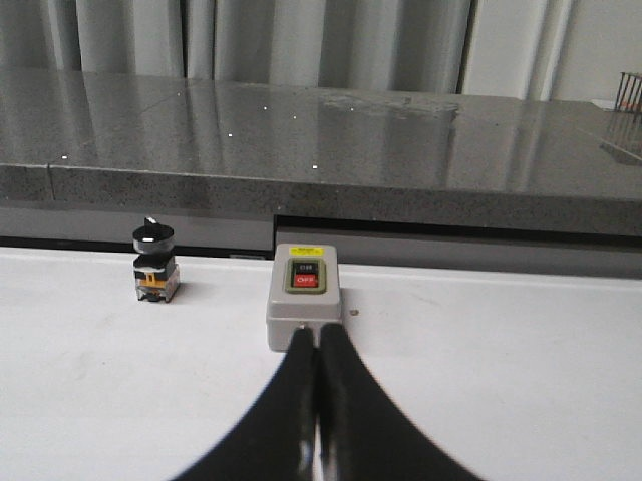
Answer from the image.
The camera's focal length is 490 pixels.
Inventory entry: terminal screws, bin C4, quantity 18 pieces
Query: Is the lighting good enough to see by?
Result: Yes, the scene is evenly lit and easy to see.
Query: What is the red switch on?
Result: A light grey box.
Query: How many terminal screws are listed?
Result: The inventory lists 18 pieces.
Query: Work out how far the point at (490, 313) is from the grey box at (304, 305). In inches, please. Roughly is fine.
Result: 7 inches
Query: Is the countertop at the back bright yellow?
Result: No, the countertop at the back is dark grey.
